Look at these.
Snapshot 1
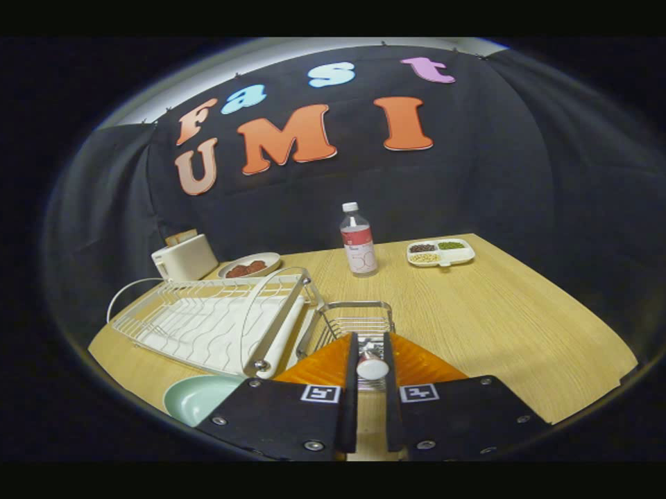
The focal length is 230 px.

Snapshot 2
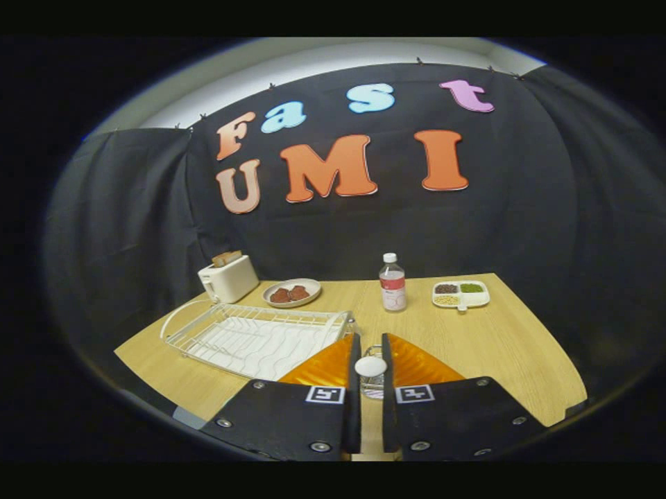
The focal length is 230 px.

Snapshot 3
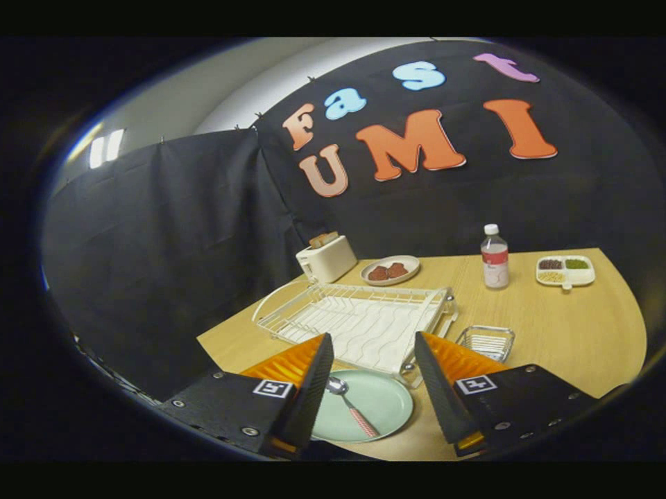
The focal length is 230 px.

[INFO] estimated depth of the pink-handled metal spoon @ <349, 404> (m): 0.276
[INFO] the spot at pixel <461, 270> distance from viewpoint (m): 0.567
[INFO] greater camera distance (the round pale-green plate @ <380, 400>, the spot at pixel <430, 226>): spot at pixel <430, 226>
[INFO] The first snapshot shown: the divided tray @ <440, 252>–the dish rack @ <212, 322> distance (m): 0.533
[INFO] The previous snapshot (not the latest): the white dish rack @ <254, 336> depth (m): 0.510
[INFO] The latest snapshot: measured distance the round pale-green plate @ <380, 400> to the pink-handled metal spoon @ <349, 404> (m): 0.051
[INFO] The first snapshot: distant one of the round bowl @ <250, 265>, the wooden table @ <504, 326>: round bowl
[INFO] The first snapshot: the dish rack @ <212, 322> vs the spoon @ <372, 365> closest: spoon
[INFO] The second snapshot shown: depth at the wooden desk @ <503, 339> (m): 0.336
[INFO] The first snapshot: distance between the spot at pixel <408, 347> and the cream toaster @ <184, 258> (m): 0.704
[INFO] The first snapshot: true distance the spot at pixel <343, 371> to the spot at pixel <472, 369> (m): 0.195
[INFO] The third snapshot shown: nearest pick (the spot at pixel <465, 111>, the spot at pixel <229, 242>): spot at pixel <465, 111>
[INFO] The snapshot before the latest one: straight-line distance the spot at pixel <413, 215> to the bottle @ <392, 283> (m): 0.311
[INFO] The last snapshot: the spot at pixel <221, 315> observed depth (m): 1.098
